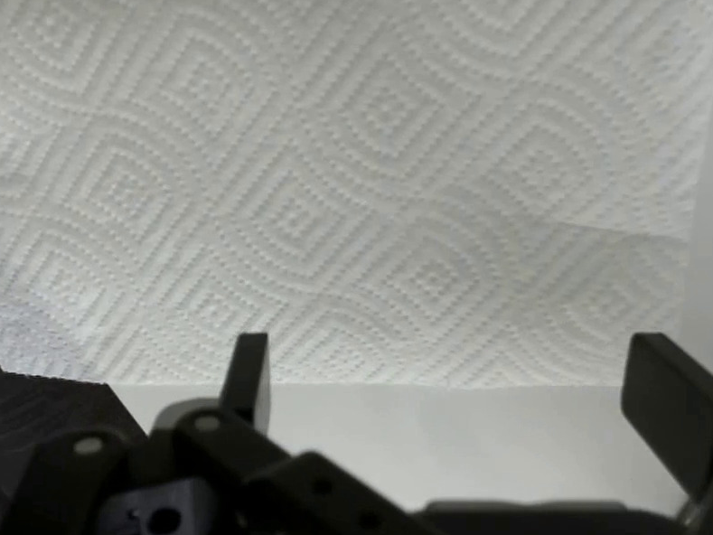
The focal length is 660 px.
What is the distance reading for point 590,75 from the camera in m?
0.20

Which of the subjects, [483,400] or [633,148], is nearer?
[633,148]

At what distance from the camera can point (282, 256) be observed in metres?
0.24

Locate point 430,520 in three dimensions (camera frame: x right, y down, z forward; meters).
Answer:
(0.010, 0.036, 0.094)

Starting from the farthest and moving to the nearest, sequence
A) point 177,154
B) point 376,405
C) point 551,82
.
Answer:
1. point 376,405
2. point 177,154
3. point 551,82

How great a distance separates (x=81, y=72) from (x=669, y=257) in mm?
206

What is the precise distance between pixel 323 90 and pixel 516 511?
6.09 inches

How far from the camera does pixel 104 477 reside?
0.10 m

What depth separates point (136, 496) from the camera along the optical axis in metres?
0.11

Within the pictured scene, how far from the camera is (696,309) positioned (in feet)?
0.75

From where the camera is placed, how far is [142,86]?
0.22 metres

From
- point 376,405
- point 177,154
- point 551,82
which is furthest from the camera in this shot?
point 376,405

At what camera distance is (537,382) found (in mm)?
248

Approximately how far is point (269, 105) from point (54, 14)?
3.06 inches

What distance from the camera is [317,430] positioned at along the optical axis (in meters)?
0.27

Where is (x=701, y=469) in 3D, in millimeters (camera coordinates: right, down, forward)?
(67, 40, 132)

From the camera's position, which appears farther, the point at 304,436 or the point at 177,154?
the point at 304,436

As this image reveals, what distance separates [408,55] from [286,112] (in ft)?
0.14

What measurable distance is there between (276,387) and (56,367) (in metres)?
0.10

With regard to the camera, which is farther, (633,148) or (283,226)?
(283,226)

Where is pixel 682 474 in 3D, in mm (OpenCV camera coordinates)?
(66, 42, 138)

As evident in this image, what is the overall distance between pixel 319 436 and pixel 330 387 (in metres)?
0.03

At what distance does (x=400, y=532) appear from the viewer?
82mm
